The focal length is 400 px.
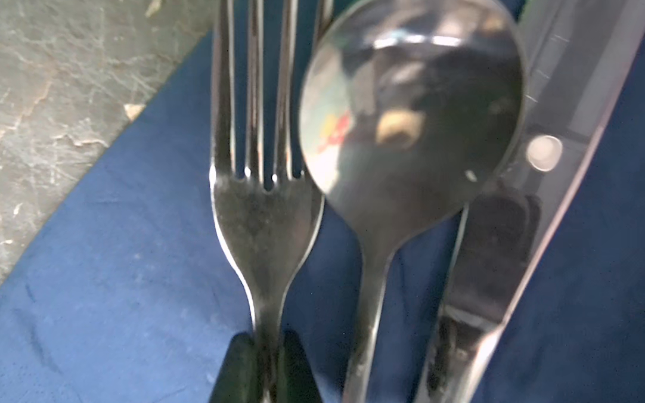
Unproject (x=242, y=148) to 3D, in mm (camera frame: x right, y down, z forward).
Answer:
(-18, -11, 85)

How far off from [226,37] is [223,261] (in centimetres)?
5.0

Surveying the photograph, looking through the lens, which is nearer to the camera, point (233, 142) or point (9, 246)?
point (233, 142)

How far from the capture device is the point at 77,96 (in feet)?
0.297

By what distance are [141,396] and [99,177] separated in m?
0.063

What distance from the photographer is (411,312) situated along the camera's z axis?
93 mm

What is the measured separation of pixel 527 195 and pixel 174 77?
74mm

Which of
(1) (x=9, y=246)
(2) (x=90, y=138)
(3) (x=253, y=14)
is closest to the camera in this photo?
(3) (x=253, y=14)

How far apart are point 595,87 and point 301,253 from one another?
6.0 centimetres

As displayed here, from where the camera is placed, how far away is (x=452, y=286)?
87mm

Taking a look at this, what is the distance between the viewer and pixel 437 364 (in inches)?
3.75

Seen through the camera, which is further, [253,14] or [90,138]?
[90,138]

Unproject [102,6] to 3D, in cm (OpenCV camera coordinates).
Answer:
(-5.0, -4.1, 8.0)

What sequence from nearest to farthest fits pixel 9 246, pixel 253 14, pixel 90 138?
pixel 253 14
pixel 90 138
pixel 9 246

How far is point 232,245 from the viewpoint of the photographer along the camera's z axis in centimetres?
8.8

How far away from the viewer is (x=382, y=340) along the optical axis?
3.81 inches

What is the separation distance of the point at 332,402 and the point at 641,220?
0.073 meters

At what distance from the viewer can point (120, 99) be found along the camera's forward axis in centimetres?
8.9

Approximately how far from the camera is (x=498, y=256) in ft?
0.274

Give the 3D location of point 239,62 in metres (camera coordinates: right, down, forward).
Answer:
(-0.017, -0.027, 0.078)

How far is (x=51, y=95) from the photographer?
9.2cm

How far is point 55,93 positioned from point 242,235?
0.196ft

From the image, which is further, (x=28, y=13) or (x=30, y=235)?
(x=30, y=235)
